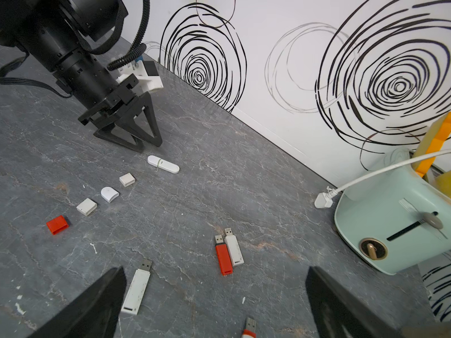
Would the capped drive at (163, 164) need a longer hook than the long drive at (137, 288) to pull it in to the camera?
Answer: yes
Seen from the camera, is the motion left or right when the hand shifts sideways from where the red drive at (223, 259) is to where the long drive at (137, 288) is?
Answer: left
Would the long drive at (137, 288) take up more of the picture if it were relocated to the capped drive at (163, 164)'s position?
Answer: no
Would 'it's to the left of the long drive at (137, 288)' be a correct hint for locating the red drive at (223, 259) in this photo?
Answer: no
